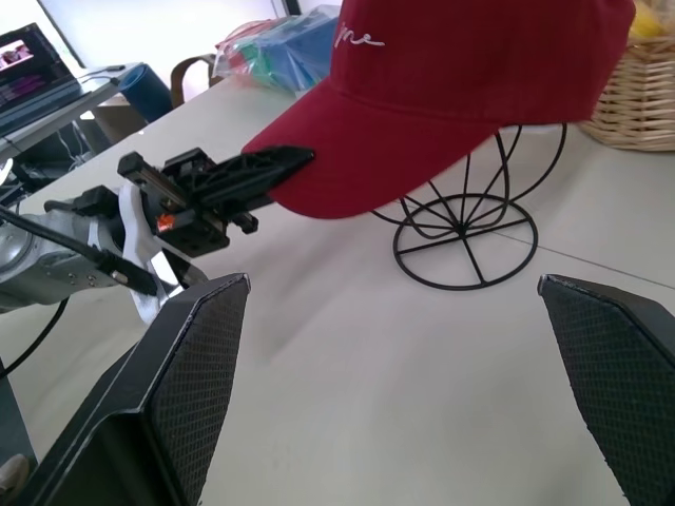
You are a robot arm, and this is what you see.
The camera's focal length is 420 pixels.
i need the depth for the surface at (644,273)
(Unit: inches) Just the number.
11.9
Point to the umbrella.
not in frame
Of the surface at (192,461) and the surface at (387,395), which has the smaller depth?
surface at (192,461)
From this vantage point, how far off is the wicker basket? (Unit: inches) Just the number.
15.0
